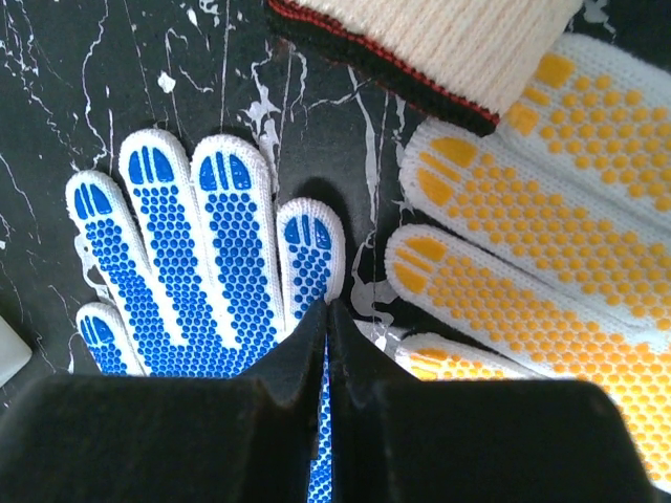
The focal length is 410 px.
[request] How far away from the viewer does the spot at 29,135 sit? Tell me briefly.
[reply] 167 mm.
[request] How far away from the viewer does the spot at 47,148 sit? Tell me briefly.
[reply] 167 mm.
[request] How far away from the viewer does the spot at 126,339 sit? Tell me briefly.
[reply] 187 mm.
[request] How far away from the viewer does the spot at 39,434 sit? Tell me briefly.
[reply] 30 mm.
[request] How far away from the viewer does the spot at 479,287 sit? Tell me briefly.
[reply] 124 mm.
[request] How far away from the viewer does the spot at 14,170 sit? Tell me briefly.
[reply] 178 mm.
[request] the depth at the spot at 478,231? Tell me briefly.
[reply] 117 mm or so.
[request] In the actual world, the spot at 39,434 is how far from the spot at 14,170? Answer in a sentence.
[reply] That's roughly 196 mm.
